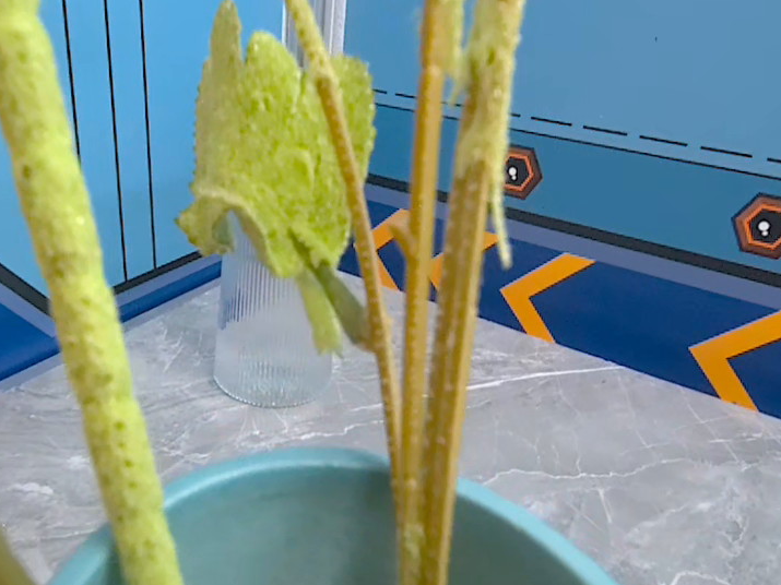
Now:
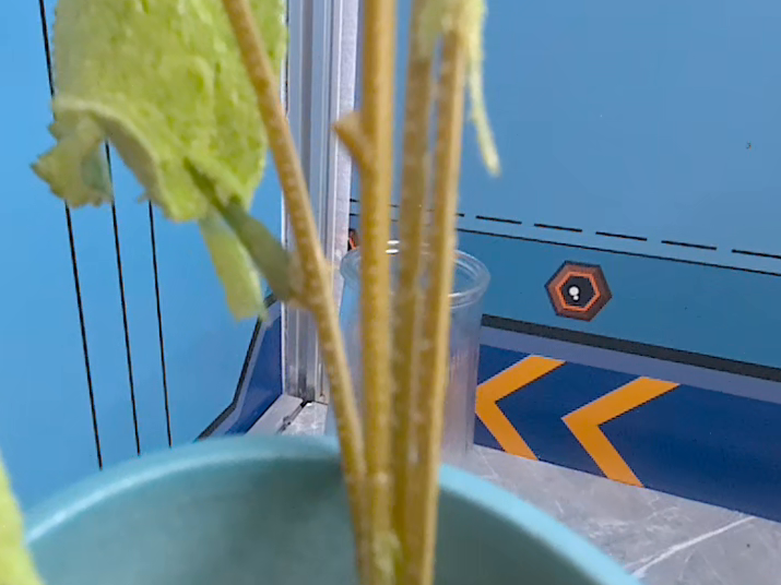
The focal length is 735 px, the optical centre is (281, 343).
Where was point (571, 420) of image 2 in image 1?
[508, 291]
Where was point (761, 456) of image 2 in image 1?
[659, 327]
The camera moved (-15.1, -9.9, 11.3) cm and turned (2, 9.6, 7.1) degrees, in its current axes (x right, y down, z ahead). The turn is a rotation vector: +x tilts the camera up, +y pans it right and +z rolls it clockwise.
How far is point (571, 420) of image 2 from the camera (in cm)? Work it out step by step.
Match in image 1: (508, 291)
Lens distortion: small
Without the rotation = (508, 291) rotated by (-2, -9.6, -7.1) degrees = (372, 299)
Parallax in x = 372 - 571 = -199 px
Pixels from centre = 372 - 281 = 91 px
Depth = (focal length * move right - pixels from centre * move ahead) / parallax = (735 * (-15.1) - 91 * 11.3) / (-199) = (-11098.5 - 1028.3) / (-199) = -12126.8 / (-199) = 60.9 cm
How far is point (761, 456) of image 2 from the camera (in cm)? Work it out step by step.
Match in image 1: (659, 327)
Lens distortion: small
Without the rotation = (659, 327) rotated by (-2, -9.6, -7.1) degrees = (511, 317)
Parallax in x = 511 - 761 = -250 px
Pixels from centre = 511 - 281 = 230 px
Depth = (focal length * move right - pixels from centre * move ahead) / parallax = (735 * (-15.1) - 230 * 11.3) / (-250) = (-11098.5 - 2599) / (-250) = -13697.5 / (-250) = 54.8 cm
